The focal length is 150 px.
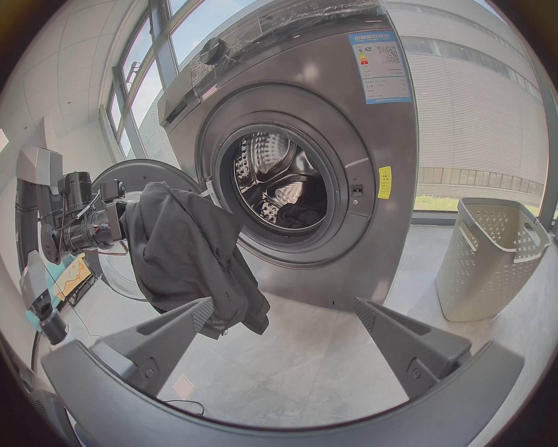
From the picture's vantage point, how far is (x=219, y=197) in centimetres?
41.3

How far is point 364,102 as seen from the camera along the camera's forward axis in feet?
0.514

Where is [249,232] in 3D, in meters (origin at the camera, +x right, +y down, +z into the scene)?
(-0.091, 0.029, 0.457)

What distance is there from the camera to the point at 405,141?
16.0cm

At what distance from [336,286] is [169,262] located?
0.416 m

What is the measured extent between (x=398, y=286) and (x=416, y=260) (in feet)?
0.590

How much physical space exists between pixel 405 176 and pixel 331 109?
0.495 ft

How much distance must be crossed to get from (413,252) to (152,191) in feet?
3.046

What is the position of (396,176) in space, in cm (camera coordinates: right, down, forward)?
(18.1, -7.2, 19.2)

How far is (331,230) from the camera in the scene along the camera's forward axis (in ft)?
1.030

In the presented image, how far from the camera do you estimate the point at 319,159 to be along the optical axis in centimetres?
24.0

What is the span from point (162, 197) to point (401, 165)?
1.132 ft

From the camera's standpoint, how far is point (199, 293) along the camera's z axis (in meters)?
0.184

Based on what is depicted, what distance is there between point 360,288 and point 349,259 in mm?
120

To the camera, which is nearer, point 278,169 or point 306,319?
point 306,319

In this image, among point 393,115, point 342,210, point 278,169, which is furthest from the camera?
point 278,169

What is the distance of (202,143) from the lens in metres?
0.324

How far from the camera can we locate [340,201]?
0.272 metres

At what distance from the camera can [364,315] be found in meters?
0.083

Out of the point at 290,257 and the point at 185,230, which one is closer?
the point at 185,230

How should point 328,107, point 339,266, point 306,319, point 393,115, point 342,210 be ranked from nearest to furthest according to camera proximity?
point 393,115 → point 328,107 → point 342,210 → point 339,266 → point 306,319

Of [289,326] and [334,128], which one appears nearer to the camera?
[334,128]

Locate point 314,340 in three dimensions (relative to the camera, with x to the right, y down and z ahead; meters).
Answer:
(0.118, 0.398, 0.428)
